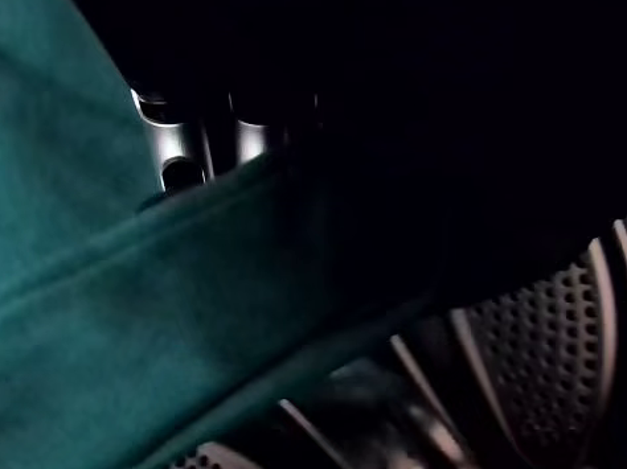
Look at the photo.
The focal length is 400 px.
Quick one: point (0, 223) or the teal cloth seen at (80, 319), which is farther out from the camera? point (0, 223)
